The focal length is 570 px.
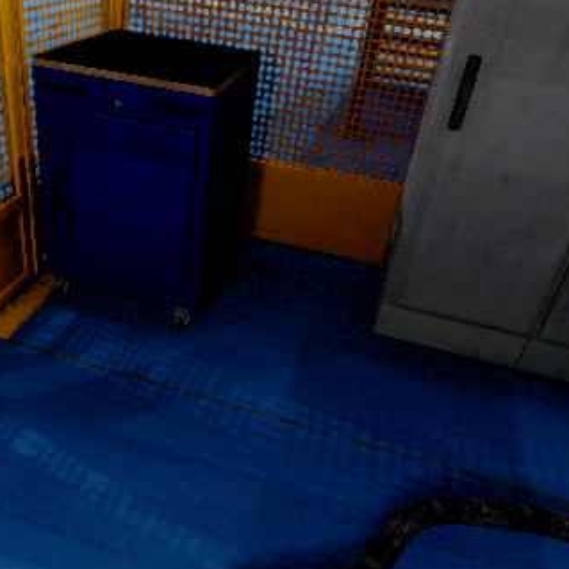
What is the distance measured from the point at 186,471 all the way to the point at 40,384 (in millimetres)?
759

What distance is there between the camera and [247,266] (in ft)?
11.2

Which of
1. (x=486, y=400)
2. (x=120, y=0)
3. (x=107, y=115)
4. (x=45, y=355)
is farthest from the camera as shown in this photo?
(x=120, y=0)

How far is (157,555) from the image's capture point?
6.21 feet

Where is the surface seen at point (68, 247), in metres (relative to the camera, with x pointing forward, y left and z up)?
(2.67, 1.06, 0.19)

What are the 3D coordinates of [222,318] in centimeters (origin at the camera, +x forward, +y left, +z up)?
(296, 34, -17)

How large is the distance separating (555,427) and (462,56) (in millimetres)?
1651

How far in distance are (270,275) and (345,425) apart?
1.13 metres

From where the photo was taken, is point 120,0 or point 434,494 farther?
point 120,0

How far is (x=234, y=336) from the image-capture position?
9.39 ft

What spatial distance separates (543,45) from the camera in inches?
86.5

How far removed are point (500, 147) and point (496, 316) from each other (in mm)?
836

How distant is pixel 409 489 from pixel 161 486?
933 millimetres

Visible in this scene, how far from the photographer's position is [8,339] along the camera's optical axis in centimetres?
257

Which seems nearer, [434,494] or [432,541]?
[432,541]

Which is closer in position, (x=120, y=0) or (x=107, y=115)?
(x=107, y=115)

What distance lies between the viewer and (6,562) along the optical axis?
5.83 ft

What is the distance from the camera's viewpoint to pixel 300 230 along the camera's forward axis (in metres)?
3.67

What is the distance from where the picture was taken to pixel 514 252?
2659 millimetres

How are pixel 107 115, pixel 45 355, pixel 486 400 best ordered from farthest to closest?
pixel 486 400 > pixel 45 355 > pixel 107 115

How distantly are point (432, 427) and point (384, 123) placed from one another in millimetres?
4340

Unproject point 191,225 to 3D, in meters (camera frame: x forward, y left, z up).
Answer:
(2.51, 0.43, 0.27)

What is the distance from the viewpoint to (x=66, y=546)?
6.09ft
